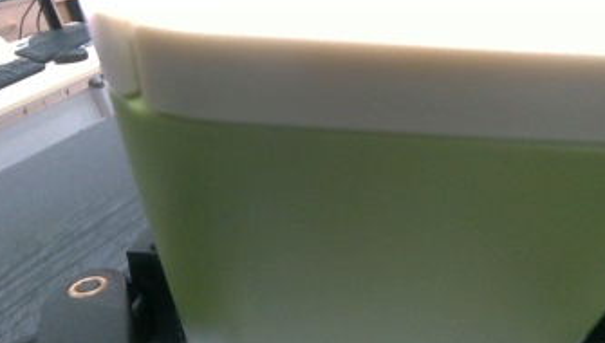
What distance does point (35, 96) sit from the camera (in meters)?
1.064

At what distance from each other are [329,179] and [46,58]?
4.873 ft

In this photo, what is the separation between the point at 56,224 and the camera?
0.716 feet

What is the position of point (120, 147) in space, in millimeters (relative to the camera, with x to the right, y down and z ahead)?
(-129, -17, 280)

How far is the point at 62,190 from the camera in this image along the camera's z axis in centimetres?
24.6

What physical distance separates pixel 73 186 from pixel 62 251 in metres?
0.059

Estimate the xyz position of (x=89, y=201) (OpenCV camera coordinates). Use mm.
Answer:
(-125, 18, 233)

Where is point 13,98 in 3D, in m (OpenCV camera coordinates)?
(-0.761, -0.193, 1.047)

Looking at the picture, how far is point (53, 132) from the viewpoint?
5.021 feet

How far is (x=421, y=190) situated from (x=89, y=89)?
71.02 inches

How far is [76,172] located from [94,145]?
0.110ft

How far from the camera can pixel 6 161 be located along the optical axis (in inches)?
56.67

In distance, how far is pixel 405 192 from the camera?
4.6 centimetres

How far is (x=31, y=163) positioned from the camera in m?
0.277

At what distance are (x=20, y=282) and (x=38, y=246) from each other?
2.3cm

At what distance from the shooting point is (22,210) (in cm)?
23.4

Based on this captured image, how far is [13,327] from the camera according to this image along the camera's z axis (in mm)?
167

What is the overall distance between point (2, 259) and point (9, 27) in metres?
2.342
